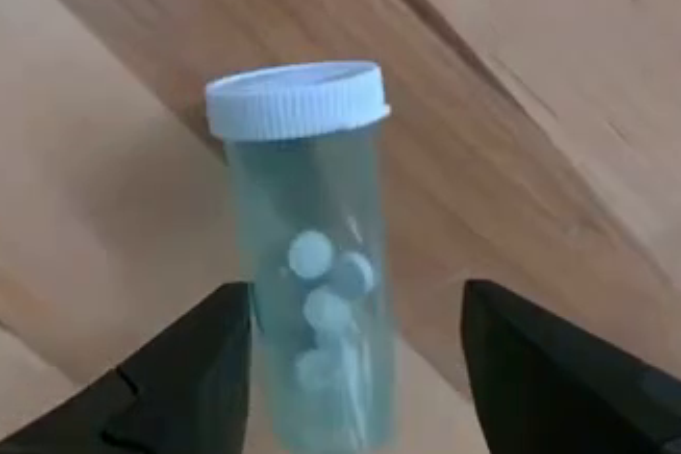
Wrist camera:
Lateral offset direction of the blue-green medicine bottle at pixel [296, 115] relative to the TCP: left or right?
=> left
